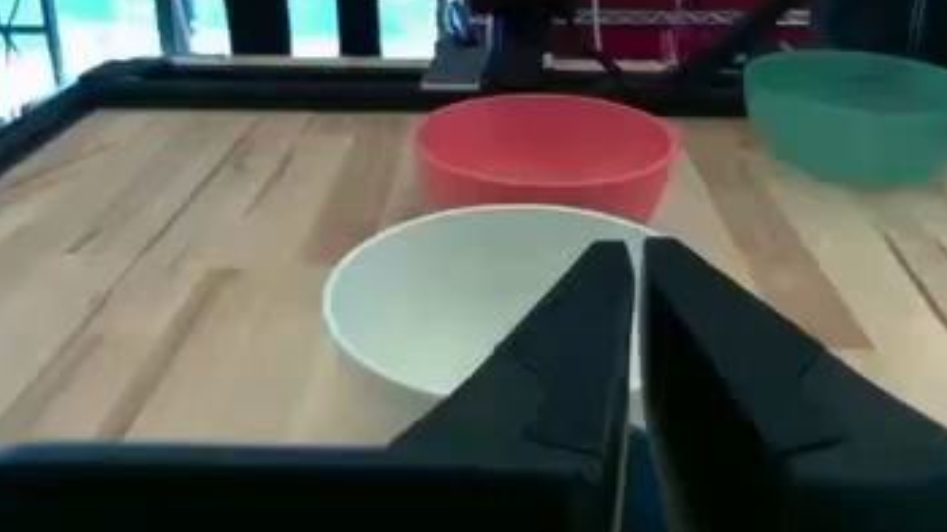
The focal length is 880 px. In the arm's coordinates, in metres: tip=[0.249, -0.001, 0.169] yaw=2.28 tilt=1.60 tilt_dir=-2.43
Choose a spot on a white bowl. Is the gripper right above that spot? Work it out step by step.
White bowl: pixel (438, 286)
Going straight down, the gripper lands: below the picture
Gap right in the picture ≈ -0.057 m
Gap up in the picture ≈ 0.239 m
Picture right, in the arm's axes = (cos(yaw), sin(yaw)) = (cos(2.28), sin(2.28)) = (-0.651, 0.759)
Picture up, in the arm's axes = (-sin(yaw), cos(yaw)) = (-0.759, -0.651)
Move = gap right · picture right + gap up · picture up = -0.057 · (-0.651, 0.759) + 0.239 · (-0.759, -0.651) = (-0.144, -0.199) m
Target = tip + move = (0.249, -0.001) + (-0.144, -0.199) = (0.105, -0.200) m
Distance to move = √((-0.144)² + (-0.199)²) = 0.246 m
Lined up (within 0.02 m)? 0.246 ≥ 0.02, so no
